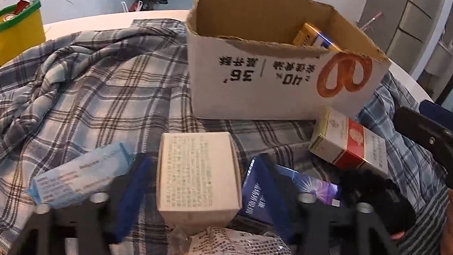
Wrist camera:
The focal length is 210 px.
1. Does the white box fit in 10 cm of space side to side? Write 1 for yes and 0 for no.
1
2. Determine the distance from the carton @ (271, 62) to the plaid cloth @ (68, 91). (Unit: cm)
22.8 cm
3. Compute the depth of the plaid cloth in camera coordinates. (Unit: cm)
21.6 cm
